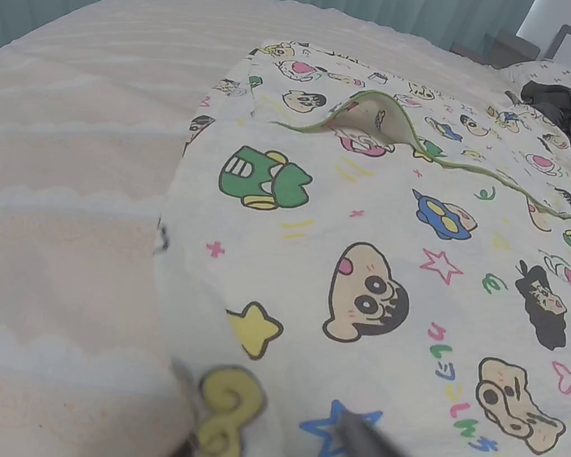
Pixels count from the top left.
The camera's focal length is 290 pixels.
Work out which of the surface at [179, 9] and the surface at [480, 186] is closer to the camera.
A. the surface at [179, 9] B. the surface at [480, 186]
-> B. the surface at [480, 186]
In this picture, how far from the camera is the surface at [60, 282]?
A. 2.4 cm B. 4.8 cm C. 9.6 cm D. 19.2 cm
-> C. 9.6 cm
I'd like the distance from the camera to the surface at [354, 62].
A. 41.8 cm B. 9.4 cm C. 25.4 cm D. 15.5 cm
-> A. 41.8 cm
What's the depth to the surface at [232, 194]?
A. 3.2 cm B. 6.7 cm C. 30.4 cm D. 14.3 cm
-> D. 14.3 cm
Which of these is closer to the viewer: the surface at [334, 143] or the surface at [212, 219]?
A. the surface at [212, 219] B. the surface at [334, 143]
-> A. the surface at [212, 219]
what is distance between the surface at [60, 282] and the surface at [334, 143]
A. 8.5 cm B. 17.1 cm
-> B. 17.1 cm
